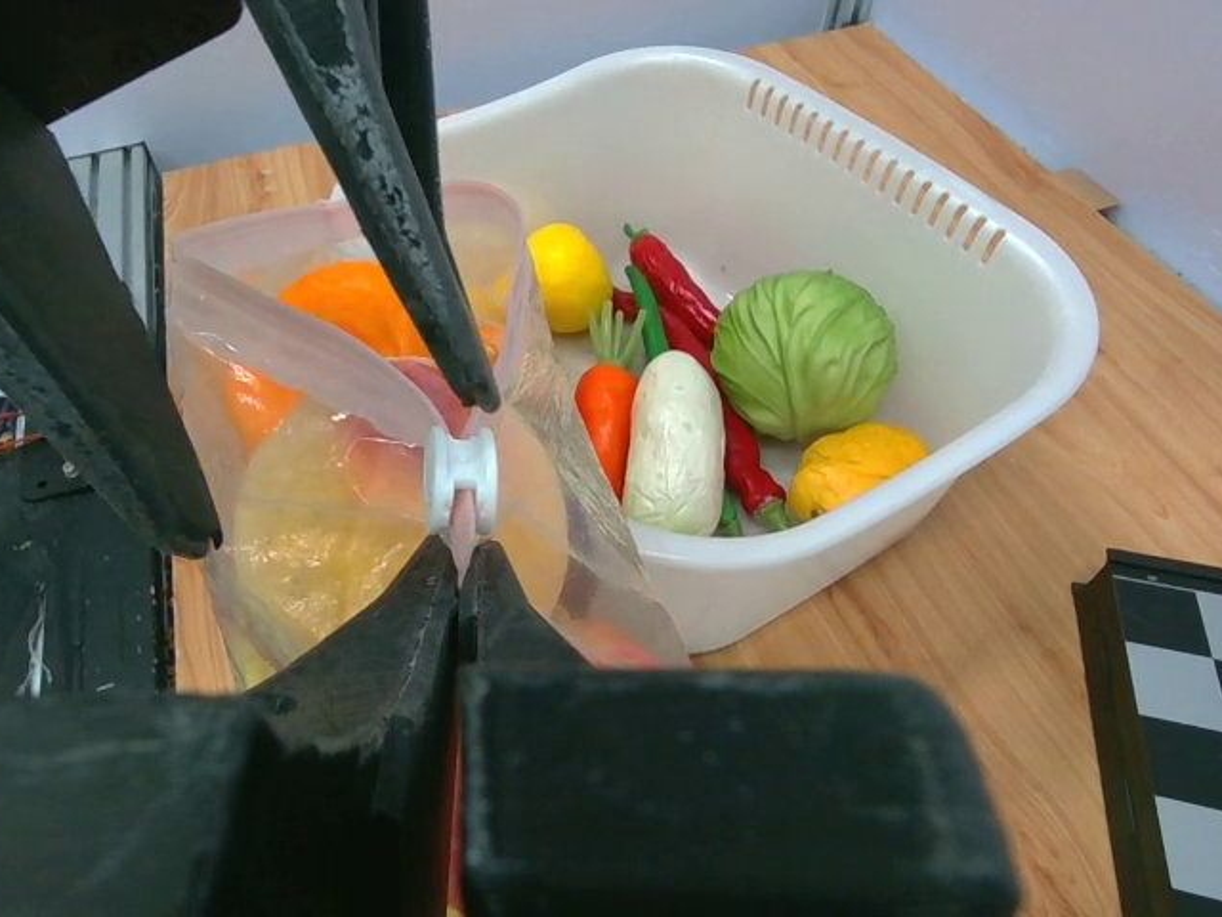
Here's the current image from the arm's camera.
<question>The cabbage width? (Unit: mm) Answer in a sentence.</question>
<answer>Edge to edge, the cabbage spans 94 mm.</answer>
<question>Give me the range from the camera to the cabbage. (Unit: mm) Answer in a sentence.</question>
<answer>From where the picture was taken, the cabbage is about 435 mm away.</answer>
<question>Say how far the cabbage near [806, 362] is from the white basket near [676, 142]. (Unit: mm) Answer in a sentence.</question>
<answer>The distance of the cabbage near [806, 362] from the white basket near [676, 142] is about 196 mm.</answer>
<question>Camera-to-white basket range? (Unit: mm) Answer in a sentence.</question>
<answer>The distance from the camera to the white basket is 542 mm.</answer>
